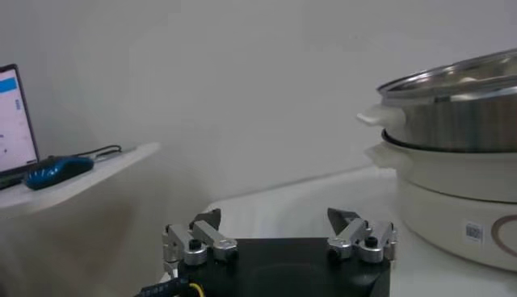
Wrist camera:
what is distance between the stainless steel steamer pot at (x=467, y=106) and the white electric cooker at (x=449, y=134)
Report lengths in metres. 0.036
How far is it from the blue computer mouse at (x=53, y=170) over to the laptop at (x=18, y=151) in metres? 0.327
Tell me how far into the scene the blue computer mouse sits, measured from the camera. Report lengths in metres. 0.399
